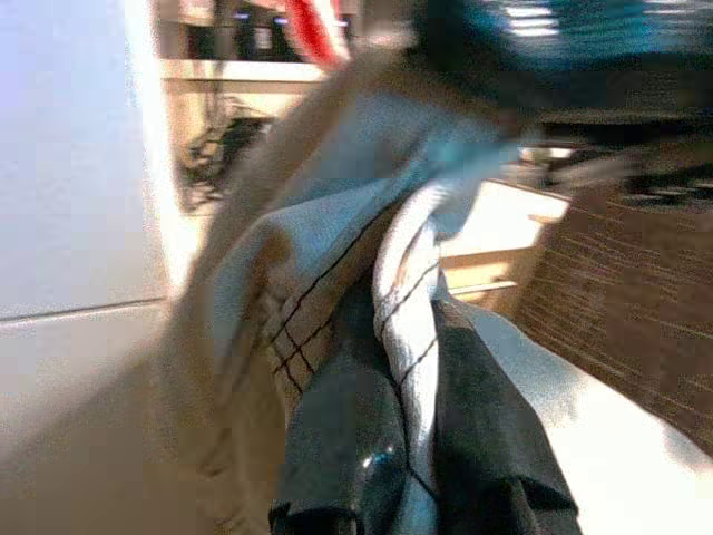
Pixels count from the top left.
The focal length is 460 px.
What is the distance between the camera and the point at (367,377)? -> 6.1 cm
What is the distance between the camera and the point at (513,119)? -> 8.3 cm
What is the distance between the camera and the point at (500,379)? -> 6.4 cm
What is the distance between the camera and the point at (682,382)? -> 46.7 cm
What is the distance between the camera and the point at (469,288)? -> 62.7 cm
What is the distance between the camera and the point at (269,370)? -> 10.4 cm
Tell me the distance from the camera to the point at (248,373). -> 11.0 cm
